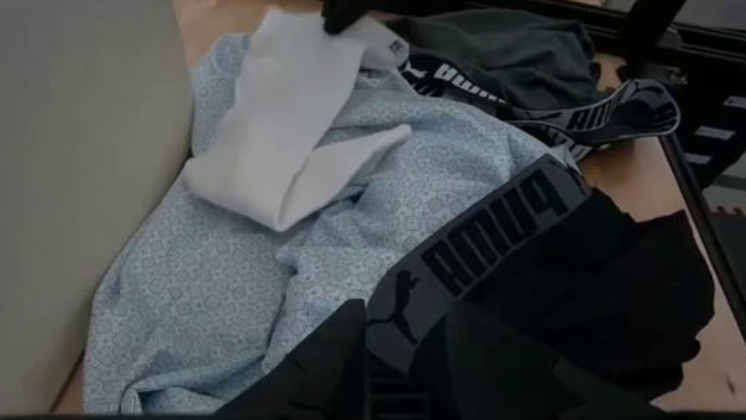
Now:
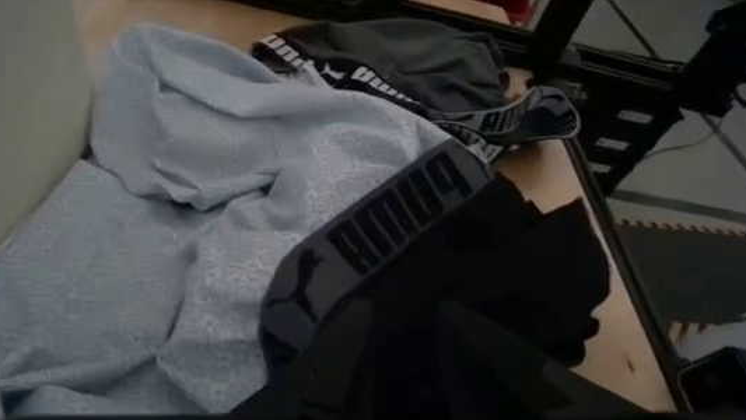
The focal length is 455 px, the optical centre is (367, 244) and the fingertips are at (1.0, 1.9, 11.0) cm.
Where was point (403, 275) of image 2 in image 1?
[496, 297]
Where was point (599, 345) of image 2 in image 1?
[697, 366]
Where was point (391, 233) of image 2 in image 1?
[483, 252]
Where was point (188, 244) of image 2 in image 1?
[286, 256]
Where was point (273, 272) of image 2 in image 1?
[371, 292]
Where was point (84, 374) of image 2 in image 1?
[201, 376]
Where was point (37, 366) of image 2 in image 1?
[161, 366]
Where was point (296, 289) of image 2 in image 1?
[394, 311]
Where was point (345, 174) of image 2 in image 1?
[436, 190]
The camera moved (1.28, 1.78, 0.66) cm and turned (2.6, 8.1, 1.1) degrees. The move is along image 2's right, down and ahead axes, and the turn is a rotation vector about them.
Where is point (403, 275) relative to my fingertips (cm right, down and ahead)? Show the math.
Match in image 1: (496, 297)
Lens distortion: small
With the camera's turn undone = (496, 297) rotated by (-2.6, -8.1, -1.1) degrees = (430, 314)
Shift in y = 314 - 275 = 39 px
Pixels from centre = 314 - 244 = 70 px
Depth = (focal length × move down - pixels from centre × move ahead) / shift = (455 × 1.78 - 70 × 0.66) / 39 = (809.9 - 46.2) / 39 = 763.7 / 39 = 19.6 cm
Right of the camera = (x - centre x) × depth / focal length = (403 - 367) × 19.6 / 455 = 1.6 cm
Down from the camera = (y - centre y) × depth / focal length = (275 - 244) × 19.6 / 455 = 1.3 cm
From the fingertips = (right, down, depth) - fingertips = (1.6, 1.3, 19.6) - (1.0, 1.9, 11.0) = (0.6, -0.6, 8.6) cm
Between the fingers? no
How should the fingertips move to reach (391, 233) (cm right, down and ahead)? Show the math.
Match in image 1: (483, 252)
Lens distortion: small
With the camera's turn undone = (483, 252) rotated by (-2.6, -8.1, -1.1) degrees = (417, 271)
Shift in y = 271 - 233 = 38 px
Pixels from centre = 271 - 244 = 27 px
Depth = (focal length × move down - pixels from centre × move ahead) / shift = (455 × 1.78 - 27 × 0.66) / 38 = (809.9 - 17.82) / 38 = 792.08 / 38 = 20.8 cm
Right of the camera = (x - centre x) × depth / focal length = (391 - 367) × 20.8 / 455 = 1.1 cm
Down from the camera = (y - centre y) × depth / focal length = (233 - 244) × 20.8 / 455 = -0.5 cm
From the fingertips = (right, down, depth) - fingertips = (1.1, -0.5, 20.8) - (1.0, 1.9, 11.0) = (0.1, -2.4, 9.8) cm
Between the fingers? no
